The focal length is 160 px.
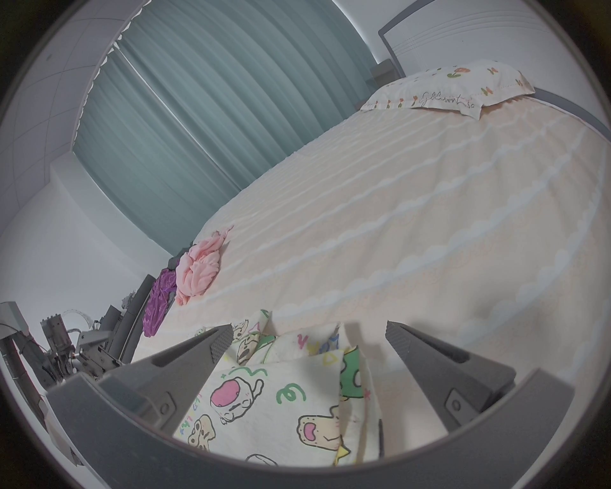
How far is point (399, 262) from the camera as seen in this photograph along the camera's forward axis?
0.148 m

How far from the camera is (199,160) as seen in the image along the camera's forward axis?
1.302 metres

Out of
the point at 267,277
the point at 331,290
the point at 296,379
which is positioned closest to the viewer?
the point at 296,379

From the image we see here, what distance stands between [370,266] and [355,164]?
28.1cm

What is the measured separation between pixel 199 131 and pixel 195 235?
1236 mm

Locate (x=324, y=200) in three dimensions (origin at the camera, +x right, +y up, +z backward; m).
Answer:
(0.038, 0.089, -0.319)

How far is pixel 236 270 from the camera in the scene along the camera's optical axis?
1.127 feet

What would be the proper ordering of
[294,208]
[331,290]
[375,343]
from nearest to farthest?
[375,343] < [331,290] < [294,208]

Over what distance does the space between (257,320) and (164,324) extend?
55.0cm

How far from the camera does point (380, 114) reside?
533mm

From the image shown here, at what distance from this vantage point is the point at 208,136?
1.174 metres

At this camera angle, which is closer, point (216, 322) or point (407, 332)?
point (407, 332)

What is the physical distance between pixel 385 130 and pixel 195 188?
69.97 inches

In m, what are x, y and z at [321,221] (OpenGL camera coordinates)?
(0.027, 0.039, -0.273)

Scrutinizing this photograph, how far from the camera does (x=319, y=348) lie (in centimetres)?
11.2

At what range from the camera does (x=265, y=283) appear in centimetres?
25.1

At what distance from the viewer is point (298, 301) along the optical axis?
19.2cm

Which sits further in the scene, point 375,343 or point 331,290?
point 331,290

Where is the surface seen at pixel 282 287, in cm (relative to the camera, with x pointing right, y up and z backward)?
(-3.1, -5.9, -22.3)

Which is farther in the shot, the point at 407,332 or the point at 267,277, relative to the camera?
the point at 267,277

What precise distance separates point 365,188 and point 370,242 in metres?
0.121

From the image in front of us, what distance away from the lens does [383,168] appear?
10.63 inches

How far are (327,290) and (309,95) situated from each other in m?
1.502
